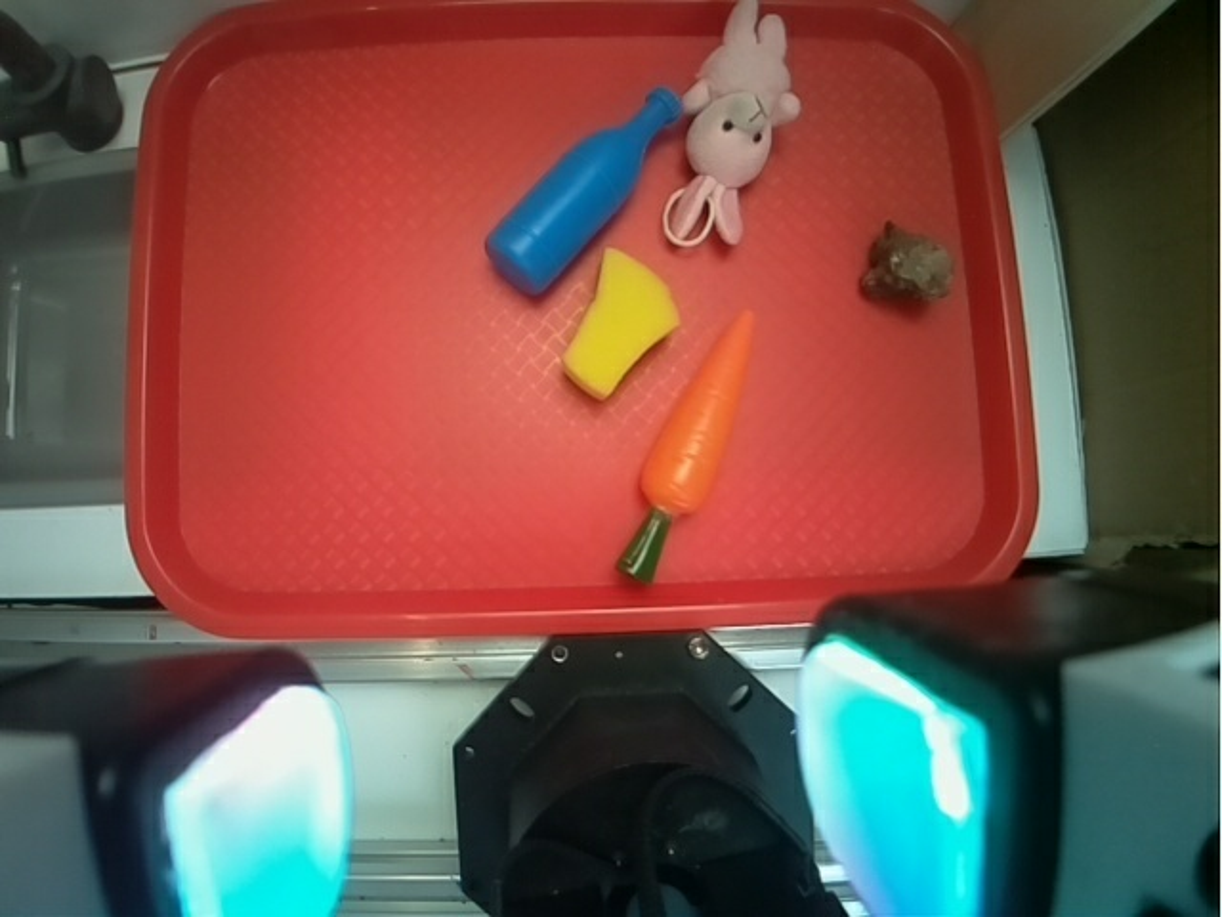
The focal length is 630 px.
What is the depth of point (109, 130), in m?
0.295
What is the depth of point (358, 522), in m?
0.283
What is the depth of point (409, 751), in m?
0.289
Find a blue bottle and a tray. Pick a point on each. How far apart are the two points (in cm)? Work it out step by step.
Blue bottle: at (571, 197), depth ≈ 26.7 cm
Tray: at (344, 480), depth ≈ 28.4 cm
Difference across the image ≈ 15.9 cm
Depth difference = 28.4 - 26.7 = 1.7 cm
Straight-line distance = √(difference across the image² + depth difference²) = √(15.9² + 1.7²) = 16.0 cm
